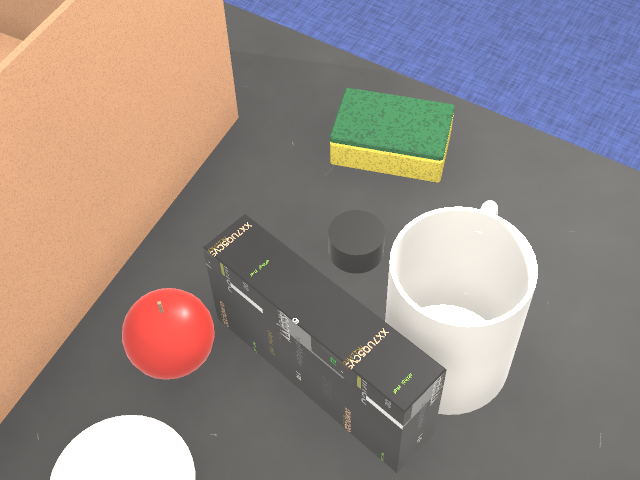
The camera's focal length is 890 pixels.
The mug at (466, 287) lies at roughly 60.2 centimetres from the camera.
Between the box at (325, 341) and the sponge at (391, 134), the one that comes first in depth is the box.
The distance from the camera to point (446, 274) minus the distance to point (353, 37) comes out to -159.1 centimetres.
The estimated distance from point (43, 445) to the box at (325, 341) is 20.4 centimetres.
